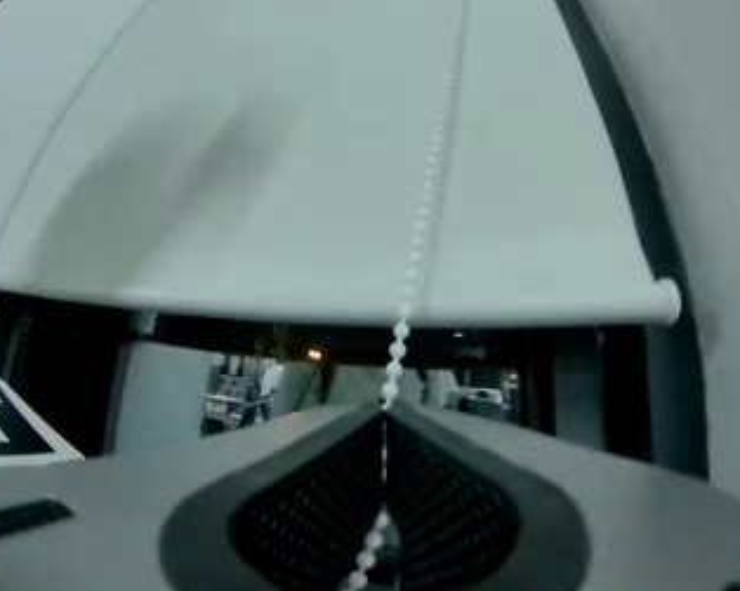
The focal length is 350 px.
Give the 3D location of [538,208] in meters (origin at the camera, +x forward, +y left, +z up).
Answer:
(0.182, -0.095, 0.047)

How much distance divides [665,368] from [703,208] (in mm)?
93

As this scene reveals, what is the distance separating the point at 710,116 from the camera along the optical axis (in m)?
0.120

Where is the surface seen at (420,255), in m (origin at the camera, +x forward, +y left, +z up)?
(0.192, -0.028, 0.022)

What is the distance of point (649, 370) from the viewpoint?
171 mm

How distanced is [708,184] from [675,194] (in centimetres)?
3.8

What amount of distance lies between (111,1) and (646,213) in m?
0.887

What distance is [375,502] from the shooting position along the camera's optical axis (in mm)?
111

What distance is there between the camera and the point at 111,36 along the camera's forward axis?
1.564ft

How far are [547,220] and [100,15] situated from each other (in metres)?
0.806

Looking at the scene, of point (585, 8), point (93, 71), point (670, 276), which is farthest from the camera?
point (93, 71)

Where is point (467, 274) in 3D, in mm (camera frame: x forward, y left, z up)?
(184, -52, 10)

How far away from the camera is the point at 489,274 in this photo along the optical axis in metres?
0.181

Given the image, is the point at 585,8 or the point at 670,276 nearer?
the point at 670,276

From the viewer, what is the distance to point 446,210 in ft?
0.641

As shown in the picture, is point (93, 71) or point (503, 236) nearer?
point (503, 236)

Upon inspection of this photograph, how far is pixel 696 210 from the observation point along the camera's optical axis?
152 mm

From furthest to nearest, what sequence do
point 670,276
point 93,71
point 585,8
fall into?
point 93,71, point 585,8, point 670,276

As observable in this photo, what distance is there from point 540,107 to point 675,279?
0.143 meters

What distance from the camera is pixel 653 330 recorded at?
174mm

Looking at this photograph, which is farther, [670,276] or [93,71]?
[93,71]

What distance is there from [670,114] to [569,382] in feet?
0.610

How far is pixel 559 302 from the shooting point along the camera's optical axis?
165 millimetres
